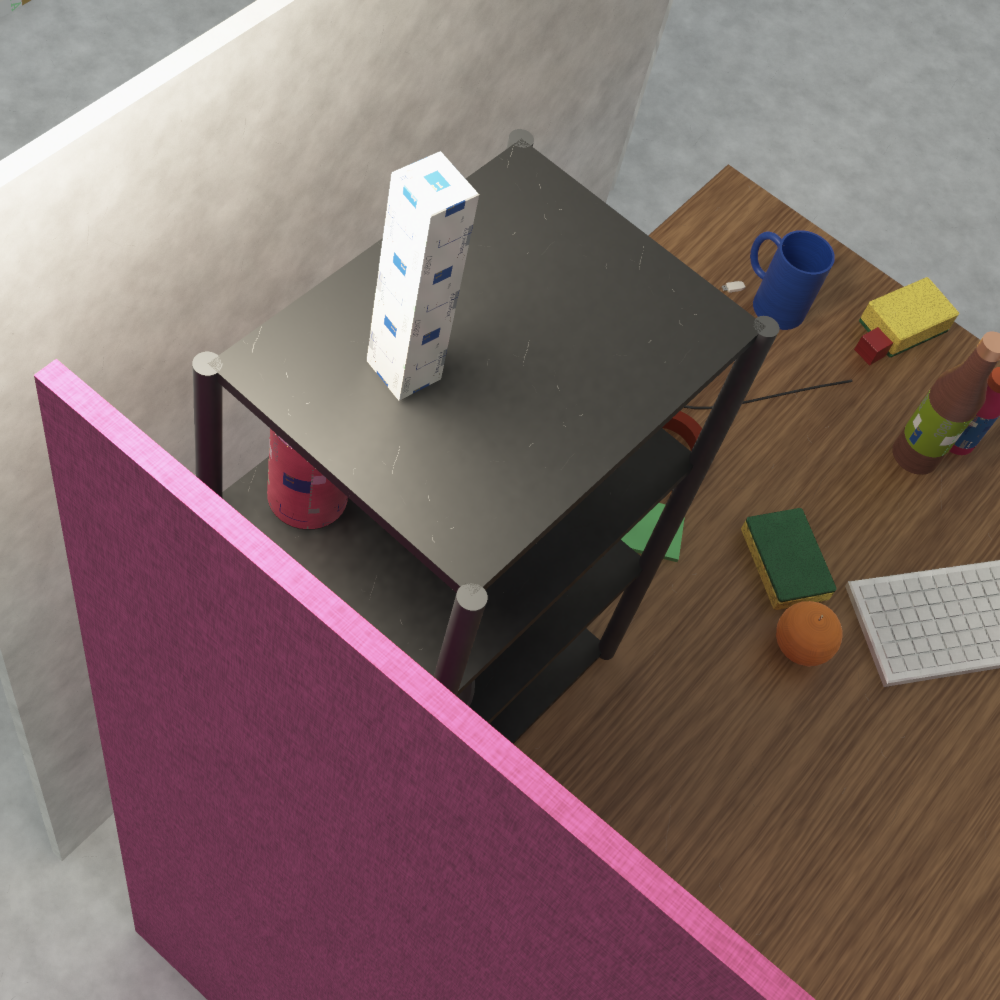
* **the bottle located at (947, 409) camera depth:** 1.75 metres
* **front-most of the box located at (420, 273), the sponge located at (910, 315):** the box
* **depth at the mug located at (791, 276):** 1.86 metres
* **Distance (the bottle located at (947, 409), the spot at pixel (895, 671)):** 0.31 metres
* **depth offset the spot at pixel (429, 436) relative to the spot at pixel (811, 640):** -0.57 metres
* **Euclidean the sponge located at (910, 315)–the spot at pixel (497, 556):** 1.09 metres
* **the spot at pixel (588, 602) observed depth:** 1.46 metres
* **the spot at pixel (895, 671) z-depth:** 1.68 metres
